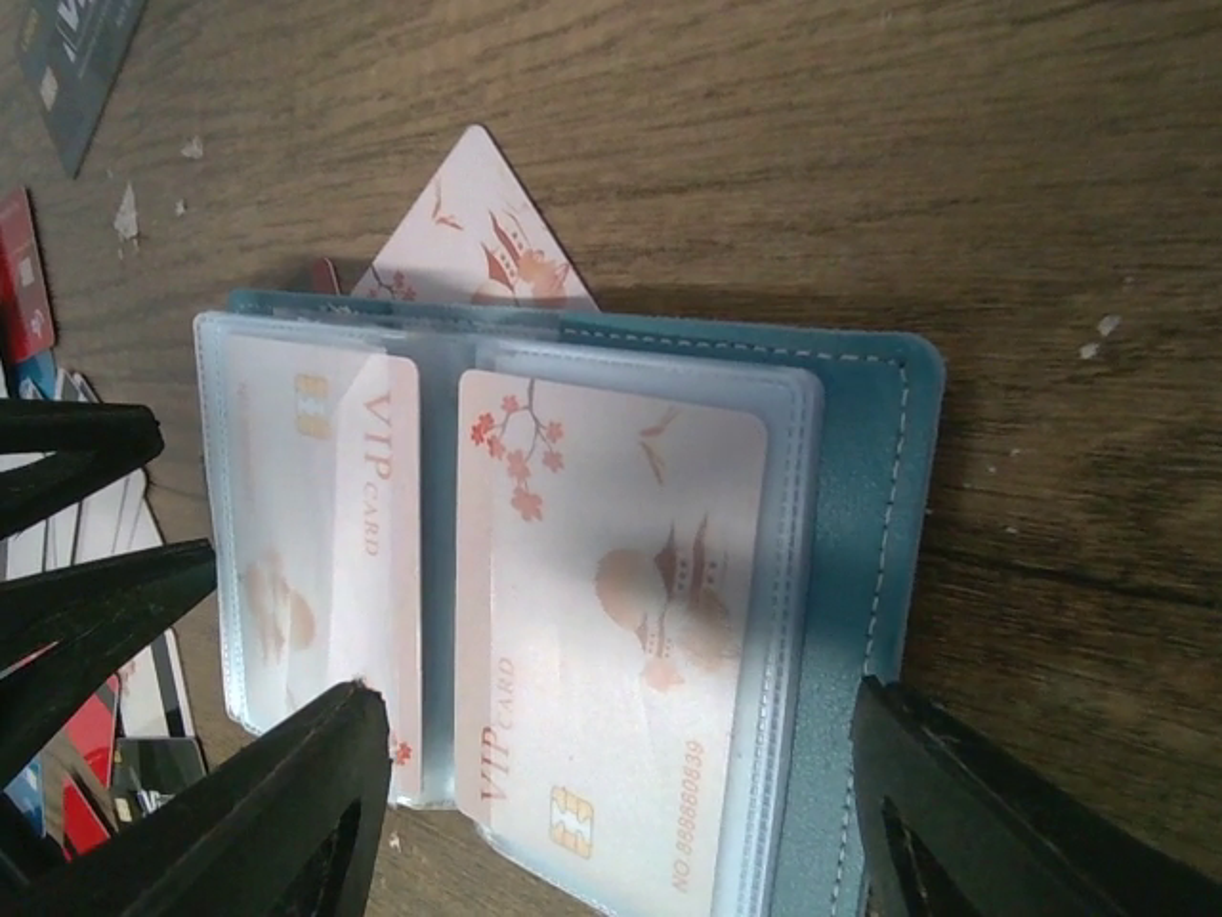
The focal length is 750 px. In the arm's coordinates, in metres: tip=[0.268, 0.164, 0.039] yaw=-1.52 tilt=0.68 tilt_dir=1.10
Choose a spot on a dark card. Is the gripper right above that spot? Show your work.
Dark card: pixel (73, 42)
Where the gripper would land: (657, 701)
Error right in the image ≈ -0.208 m
Error up in the image ≈ 0.140 m
Image right, in the arm's axes = (cos(yaw), sin(yaw)) = (cos(-1.52), sin(-1.52)) = (0.051, -0.999)
Image up, in the arm's axes = (-sin(yaw), cos(yaw)) = (0.999, 0.051)
Move = error right × image right + error up × image up = -0.208 × (0.051, -0.999) + 0.140 × (0.999, 0.051) = (0.129, 0.215) m
New position = tip + move = (0.268, 0.164) + (0.129, 0.215) = (0.397, 0.379) m
Length of the move = √(0.129² + 0.215²) = 0.251 m
Lined up (within 0.02 m)? 0.251 ≥ 0.02, so no
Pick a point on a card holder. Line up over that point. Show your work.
Card holder: pixel (881, 381)
Where the gripper would land: (657, 701)
Error right in the image ≈ 0.027 m
Error up in the image ≈ 0.044 m
Image right, in the arm's axes = (cos(yaw), sin(yaw)) = (cos(-1.52), sin(-1.52)) = (0.051, -0.999)
Image up, in the arm's axes = (-sin(yaw), cos(yaw)) = (0.999, 0.051)
Move = error right × image right + error up × image up = 0.027 × (0.051, -0.999) + 0.044 × (0.999, 0.051) = (0.045, -0.025) m
New position = tip + move = (0.268, 0.164) + (0.045, -0.025) = (0.313, 0.139) m
Length of the move = √(0.045² + (-0.025)²) = 0.051 m
Lined up before the move (within 0.02 m)? 0.051 ≥ 0.02, so no
